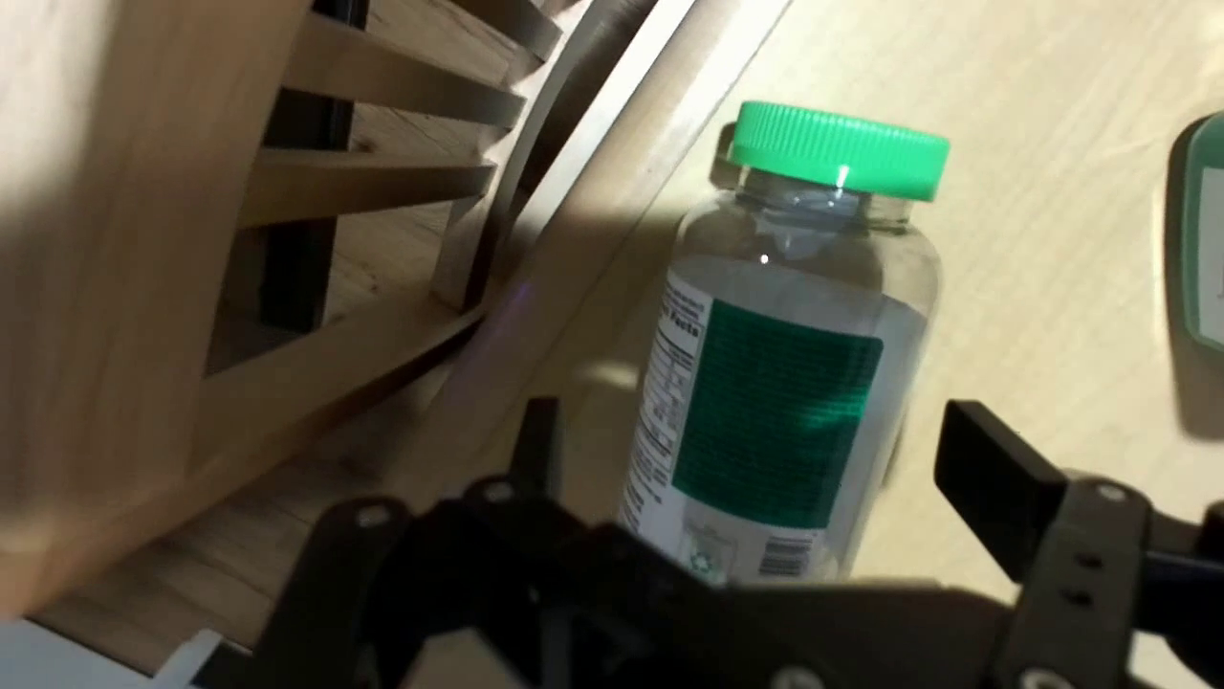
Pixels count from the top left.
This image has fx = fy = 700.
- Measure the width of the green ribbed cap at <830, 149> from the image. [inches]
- 0.7 inches
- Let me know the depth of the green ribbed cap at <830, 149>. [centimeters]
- 17.5 centimeters
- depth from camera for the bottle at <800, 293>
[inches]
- 7.2 inches
